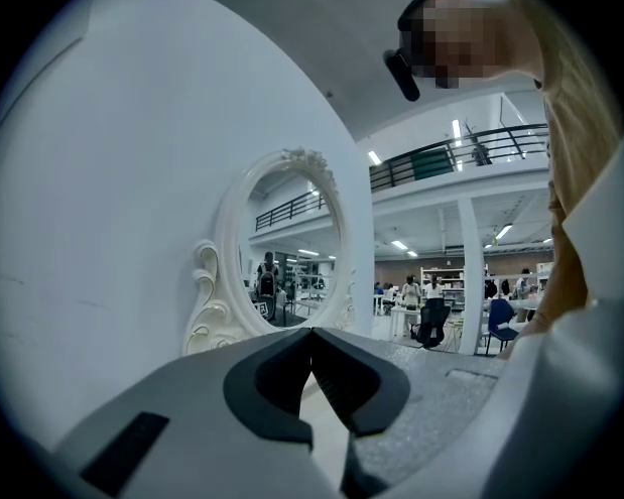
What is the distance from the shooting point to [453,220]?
2.337 metres

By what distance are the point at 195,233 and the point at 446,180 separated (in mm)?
3011

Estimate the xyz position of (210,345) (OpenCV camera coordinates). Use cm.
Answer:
(-22.3, 21.0, 26.5)

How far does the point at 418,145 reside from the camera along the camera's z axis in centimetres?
300.7

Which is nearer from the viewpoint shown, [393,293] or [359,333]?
[359,333]

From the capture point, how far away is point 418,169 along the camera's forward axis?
2320 millimetres

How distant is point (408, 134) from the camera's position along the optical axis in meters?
2.898

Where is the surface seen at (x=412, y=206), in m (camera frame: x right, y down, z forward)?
(1.719, -0.741, 2.275)

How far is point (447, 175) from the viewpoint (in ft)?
5.945

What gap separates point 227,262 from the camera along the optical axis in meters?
0.312

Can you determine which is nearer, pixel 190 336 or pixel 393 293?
pixel 190 336

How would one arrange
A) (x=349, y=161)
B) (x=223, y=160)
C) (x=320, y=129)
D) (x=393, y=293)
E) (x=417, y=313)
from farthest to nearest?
(x=393, y=293), (x=417, y=313), (x=349, y=161), (x=320, y=129), (x=223, y=160)

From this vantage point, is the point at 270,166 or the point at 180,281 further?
the point at 270,166

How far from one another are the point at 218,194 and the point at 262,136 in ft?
0.899

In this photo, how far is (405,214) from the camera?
251.6cm

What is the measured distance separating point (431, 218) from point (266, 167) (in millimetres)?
3216

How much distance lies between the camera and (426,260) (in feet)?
15.504

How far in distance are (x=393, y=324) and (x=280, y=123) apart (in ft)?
12.526

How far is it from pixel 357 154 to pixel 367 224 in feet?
1.783

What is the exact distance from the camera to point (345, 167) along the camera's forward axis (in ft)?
2.650

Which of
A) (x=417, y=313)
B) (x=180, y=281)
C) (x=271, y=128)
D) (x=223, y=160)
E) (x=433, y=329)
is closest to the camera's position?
(x=180, y=281)

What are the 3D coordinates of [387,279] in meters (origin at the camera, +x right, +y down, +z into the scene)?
(2.854, 1.146, 5.359)

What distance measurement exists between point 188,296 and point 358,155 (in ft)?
4.124
